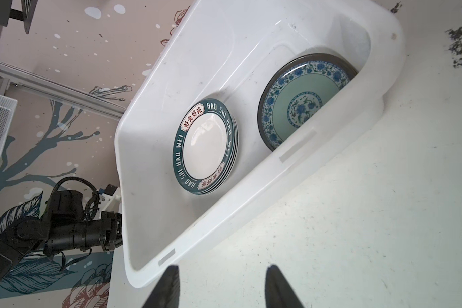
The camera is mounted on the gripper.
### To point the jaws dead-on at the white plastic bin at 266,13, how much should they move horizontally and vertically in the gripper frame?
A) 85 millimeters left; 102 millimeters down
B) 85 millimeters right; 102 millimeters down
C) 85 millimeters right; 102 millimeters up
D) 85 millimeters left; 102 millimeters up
C

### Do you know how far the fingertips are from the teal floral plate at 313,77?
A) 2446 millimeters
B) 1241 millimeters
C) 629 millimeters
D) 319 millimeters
D

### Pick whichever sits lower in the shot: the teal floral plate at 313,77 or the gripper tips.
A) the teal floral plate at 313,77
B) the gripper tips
B

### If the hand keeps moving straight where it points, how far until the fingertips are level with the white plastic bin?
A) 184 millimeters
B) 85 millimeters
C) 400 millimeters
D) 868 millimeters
C

